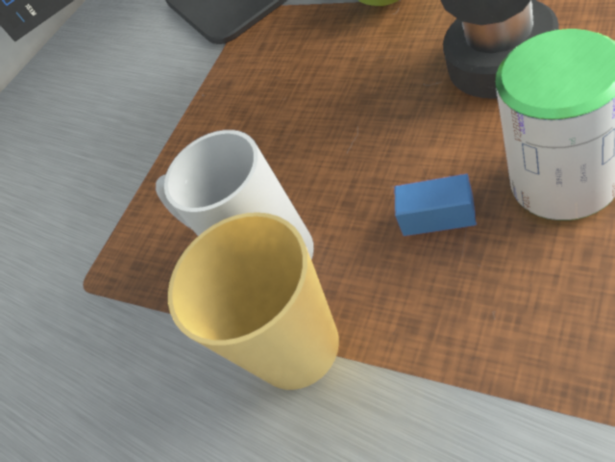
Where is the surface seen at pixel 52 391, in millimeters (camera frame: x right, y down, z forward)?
(-206, 129, 514)

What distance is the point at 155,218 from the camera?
1.927ft

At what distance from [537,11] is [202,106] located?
33.0 cm

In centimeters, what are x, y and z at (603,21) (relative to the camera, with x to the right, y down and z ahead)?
(24.9, -17.5, 53.5)

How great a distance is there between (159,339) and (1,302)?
189 mm

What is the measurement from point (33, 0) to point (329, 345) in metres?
0.48

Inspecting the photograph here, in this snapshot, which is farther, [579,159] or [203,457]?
[203,457]

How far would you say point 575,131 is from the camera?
0.37 meters

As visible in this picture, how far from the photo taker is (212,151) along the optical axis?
461mm

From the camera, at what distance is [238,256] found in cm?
42.8

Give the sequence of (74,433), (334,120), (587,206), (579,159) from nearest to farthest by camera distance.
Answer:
(579,159), (587,206), (74,433), (334,120)

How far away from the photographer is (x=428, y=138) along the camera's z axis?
0.53 metres

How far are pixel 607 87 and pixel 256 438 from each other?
0.31m

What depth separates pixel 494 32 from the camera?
49.2cm

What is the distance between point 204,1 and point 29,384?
0.47m

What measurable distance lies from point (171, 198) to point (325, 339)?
0.453ft

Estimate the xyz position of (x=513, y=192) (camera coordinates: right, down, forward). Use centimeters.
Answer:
(14.9, -2.7, 46.2)

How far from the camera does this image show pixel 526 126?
38.0cm

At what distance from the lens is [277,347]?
14.71 inches

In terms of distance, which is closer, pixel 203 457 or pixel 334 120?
pixel 203 457

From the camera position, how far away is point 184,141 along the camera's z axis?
25.05 inches

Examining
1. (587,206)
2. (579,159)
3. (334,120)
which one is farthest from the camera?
(334,120)
